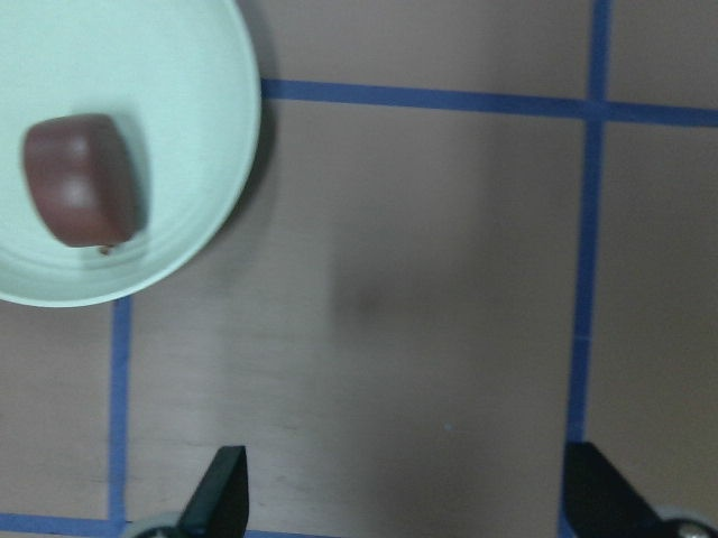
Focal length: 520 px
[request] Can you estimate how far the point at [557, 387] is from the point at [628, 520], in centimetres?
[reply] Straight line: 16.9 centimetres.
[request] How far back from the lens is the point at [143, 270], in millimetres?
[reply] Roughly 263 millimetres.
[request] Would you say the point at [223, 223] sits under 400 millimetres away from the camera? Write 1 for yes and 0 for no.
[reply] 1
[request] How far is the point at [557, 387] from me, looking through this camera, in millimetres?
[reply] 273 millimetres.
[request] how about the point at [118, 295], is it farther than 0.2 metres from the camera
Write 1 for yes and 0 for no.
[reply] 1
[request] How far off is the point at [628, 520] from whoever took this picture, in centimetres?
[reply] Approximately 11.0 centimetres.
